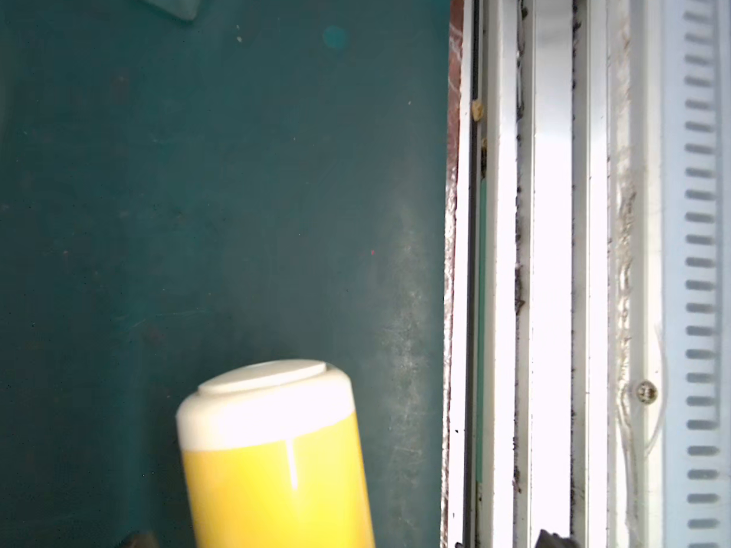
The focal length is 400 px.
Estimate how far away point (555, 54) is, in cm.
19.7
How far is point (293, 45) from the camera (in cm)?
17.9
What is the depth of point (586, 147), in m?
0.198
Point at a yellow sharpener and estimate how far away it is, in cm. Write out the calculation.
Pixel: (280, 512)
Edges: (197, 546), (370, 520)
Apparent span = √((370 - 197)² + (546 - 520)²) = 175 px
Physical span ≈ 4.4 cm
Depth = focal length × physical span / apparent span = 400 × 4.4 / 175 = 10.1 cm
